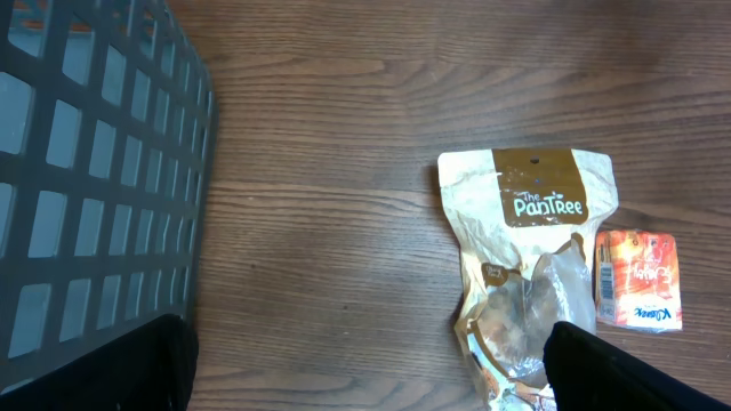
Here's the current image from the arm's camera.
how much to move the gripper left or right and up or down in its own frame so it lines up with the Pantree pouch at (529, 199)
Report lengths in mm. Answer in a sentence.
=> The alignment correction needed for the Pantree pouch at (529, 199) in the gripper frame is 123 mm to the right and 46 mm down.
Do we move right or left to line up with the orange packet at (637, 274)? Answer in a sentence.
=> From the hand's current position, the orange packet at (637, 274) is to the right.
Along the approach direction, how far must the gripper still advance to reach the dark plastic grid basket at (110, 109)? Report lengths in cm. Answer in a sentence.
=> Measured along the approach axis, the fingertips are short of the dark plastic grid basket at (110, 109) by 10.7 cm.
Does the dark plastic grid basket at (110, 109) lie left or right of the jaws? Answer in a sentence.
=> For alignment with the dark plastic grid basket at (110, 109), the direction of travel is left.
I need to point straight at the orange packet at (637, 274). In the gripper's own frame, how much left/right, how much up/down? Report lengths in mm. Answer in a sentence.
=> To center the orange packet at (637, 274) on the tool axis, the gripper moves 214 mm to the right and 104 mm down.
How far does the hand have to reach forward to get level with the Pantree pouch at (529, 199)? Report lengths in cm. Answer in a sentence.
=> Ignoring sideways offset, the Pantree pouch at (529, 199) is ahead of the fingertips along the approach axis by 18.4 cm.
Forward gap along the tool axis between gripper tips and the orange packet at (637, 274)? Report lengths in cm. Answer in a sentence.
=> In the gripper's forward direction, the gap from the tips to the orange packet at (637, 274) measures 16.7 cm.
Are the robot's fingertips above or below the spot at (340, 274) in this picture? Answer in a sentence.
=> The robot's fingertips appear below the spot at (340, 274) in the picture.
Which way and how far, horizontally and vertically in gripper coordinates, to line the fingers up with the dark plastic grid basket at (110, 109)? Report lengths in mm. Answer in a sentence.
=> The sideways and vertical offset from the gripper's axis to the dark plastic grid basket at (110, 109) is 122 mm to the left and 37 mm up.
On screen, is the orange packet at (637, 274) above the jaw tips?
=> Yes.
